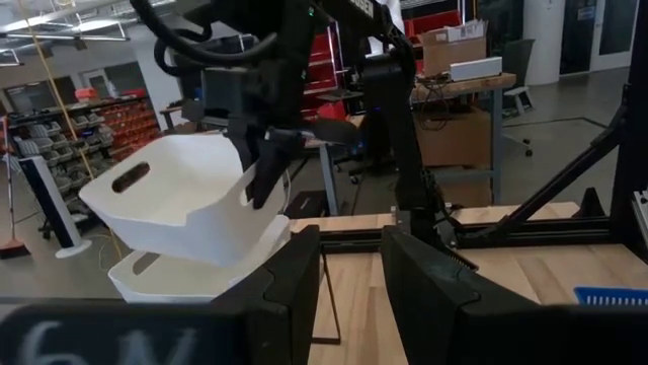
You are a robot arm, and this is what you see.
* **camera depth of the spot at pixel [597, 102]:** 429.6cm
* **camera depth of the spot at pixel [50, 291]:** 244.2cm
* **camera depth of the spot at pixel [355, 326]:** 53.6cm
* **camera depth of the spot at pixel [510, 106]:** 326.0cm
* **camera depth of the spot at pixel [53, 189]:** 293.7cm
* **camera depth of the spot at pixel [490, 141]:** 221.4cm
